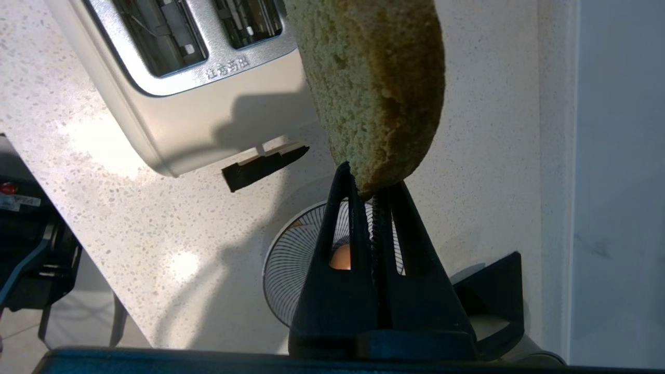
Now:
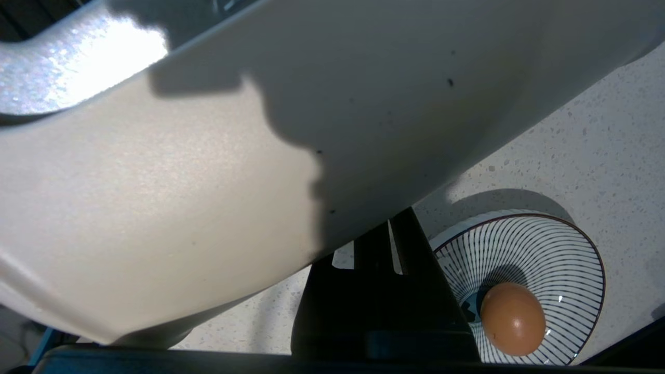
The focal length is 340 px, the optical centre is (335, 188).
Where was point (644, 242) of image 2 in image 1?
[437, 233]
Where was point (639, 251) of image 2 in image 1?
[434, 239]
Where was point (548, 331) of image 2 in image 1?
hidden
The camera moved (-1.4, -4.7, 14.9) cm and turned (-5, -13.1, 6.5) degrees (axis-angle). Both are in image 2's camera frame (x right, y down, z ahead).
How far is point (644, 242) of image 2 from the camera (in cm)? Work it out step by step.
In image 1: (437, 233)
Lens distortion: small
Without the rotation = (437, 233) rotated by (5, 13.1, -6.5) degrees = (532, 188)
Shift in x = 532 - 644 = -112 px
Pixels from centre = 532 - 335 = 197 px
Depth = (focal length * move right - pixels from centre * move ahead) / shift = (340 * (-1.4) - 197 * 14.9) / (-112) = (-476 - 2935.3) / (-112) = -3411.3 / (-112) = 30.5 cm
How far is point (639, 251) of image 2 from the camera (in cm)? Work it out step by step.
In image 1: (434, 239)
Lens distortion: small
Without the rotation = (434, 239) rotated by (5, 13.1, -6.5) degrees = (529, 195)
Shift in x = 529 - 639 = -110 px
Pixels from centre = 529 - 335 = 194 px
Depth = (focal length * move right - pixels from centre * move ahead) / shift = (340 * (-1.4) - 194 * 14.9) / (-110) = (-476 - 2890.6) / (-110) = -3366.6 / (-110) = 30.6 cm
